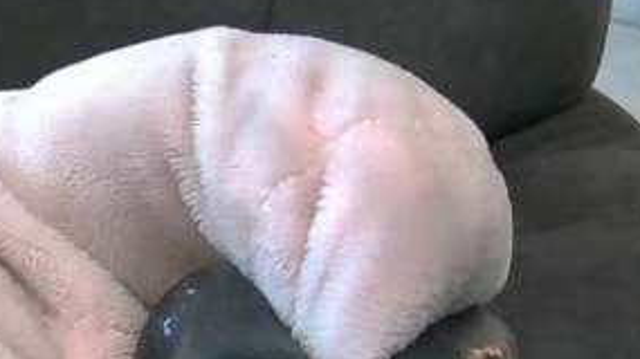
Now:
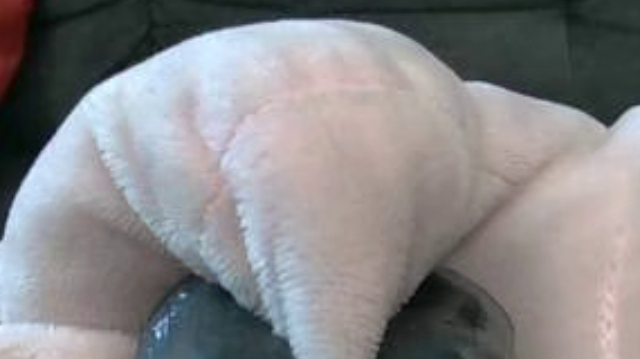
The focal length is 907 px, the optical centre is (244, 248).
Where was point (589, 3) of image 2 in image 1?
hidden
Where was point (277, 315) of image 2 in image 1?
moved
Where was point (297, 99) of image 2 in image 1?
moved
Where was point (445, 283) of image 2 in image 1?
on the gripper
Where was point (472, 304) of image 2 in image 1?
on the gripper
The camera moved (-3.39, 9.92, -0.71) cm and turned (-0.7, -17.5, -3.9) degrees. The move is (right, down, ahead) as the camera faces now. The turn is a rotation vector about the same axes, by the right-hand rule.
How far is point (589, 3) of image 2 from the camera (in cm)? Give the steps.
In image 1: hidden, so can't triangulate
Depth by eye ≈ 71.6 cm
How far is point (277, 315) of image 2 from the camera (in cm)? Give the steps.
In image 1: it moved, so can't triangulate
Depth by eye ≈ 7.3 cm
